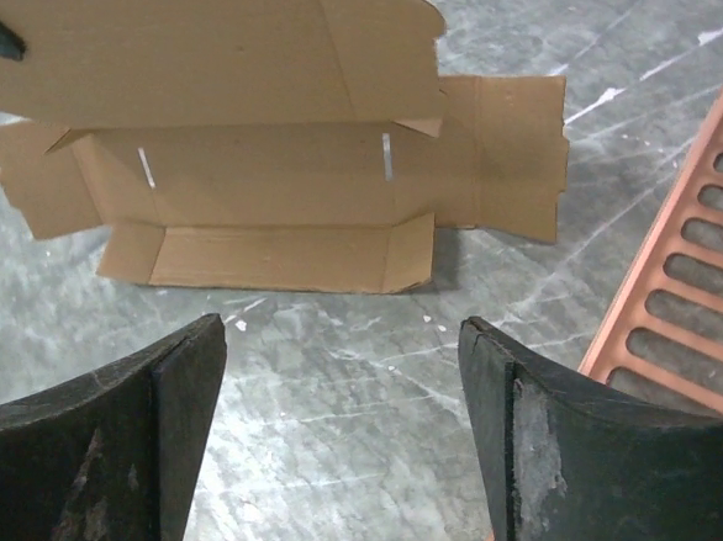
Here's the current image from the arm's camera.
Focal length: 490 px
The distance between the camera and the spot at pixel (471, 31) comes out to 37 cm.
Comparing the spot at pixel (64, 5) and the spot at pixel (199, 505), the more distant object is the spot at pixel (199, 505).
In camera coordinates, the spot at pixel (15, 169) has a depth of 30 cm.
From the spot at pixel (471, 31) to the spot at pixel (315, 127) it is 18 cm.
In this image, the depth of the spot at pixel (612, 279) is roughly 26 cm.
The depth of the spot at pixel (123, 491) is 9 cm.
